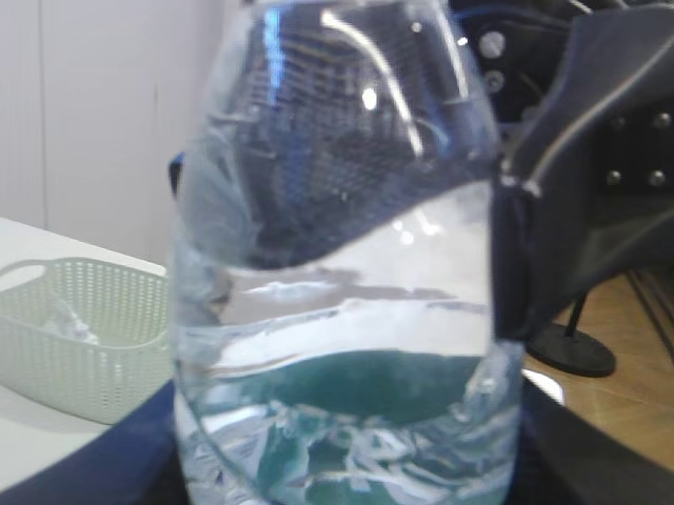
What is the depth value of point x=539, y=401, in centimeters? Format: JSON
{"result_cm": 8.8}
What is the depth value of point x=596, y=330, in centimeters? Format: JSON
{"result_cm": 280.3}
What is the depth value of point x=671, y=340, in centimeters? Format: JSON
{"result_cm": 283.5}
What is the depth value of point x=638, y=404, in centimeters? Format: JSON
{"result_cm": 215.3}
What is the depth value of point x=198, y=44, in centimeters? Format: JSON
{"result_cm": 162.2}
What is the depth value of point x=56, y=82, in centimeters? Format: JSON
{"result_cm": 119.3}
